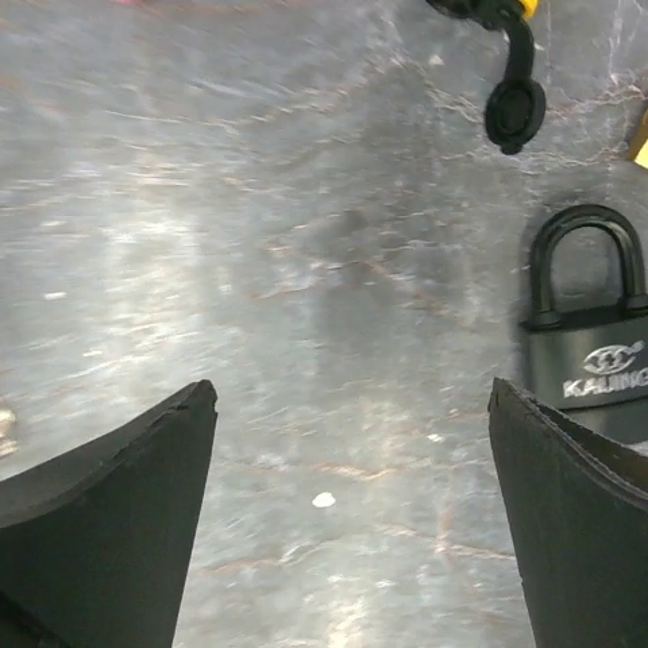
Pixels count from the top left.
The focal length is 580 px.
The estimated depth of the black padlock from the camera is 20.5 cm.
The lateral move that lines the hand up with the black padlock is 8.7 cm to the right.
